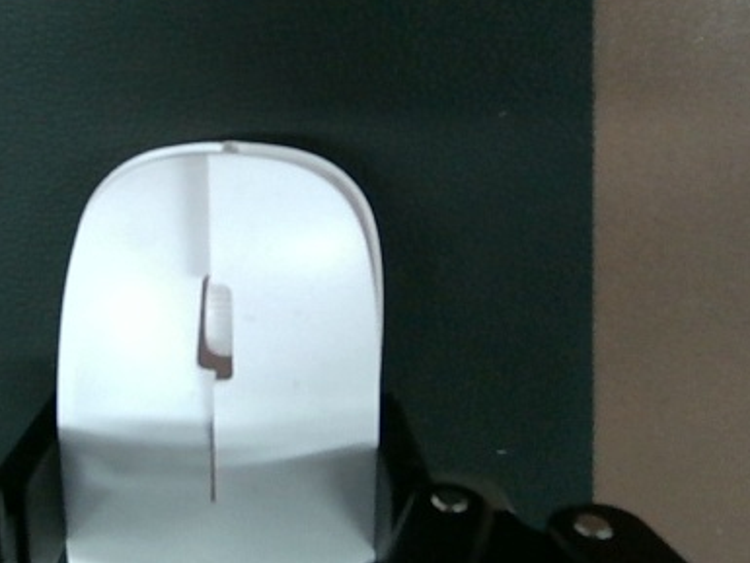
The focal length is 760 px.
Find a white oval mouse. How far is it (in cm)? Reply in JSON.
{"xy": [219, 351], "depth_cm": 13.1}
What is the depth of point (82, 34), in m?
0.149
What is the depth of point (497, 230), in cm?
15.6
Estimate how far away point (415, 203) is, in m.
0.155
